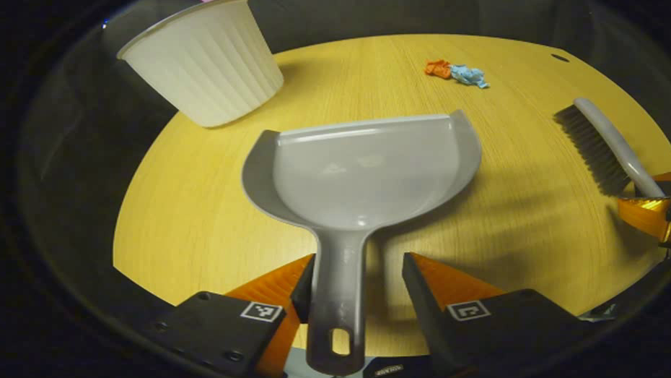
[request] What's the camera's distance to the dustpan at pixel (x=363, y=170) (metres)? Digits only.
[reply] 0.195
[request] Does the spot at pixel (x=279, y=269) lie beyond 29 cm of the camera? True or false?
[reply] false
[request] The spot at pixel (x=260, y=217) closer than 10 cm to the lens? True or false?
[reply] false
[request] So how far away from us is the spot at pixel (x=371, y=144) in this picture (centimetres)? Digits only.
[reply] 20.5
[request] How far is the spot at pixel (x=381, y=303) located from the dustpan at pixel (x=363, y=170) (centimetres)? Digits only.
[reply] 12.1
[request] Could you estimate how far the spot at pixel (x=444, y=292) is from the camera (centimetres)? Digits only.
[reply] 8.5
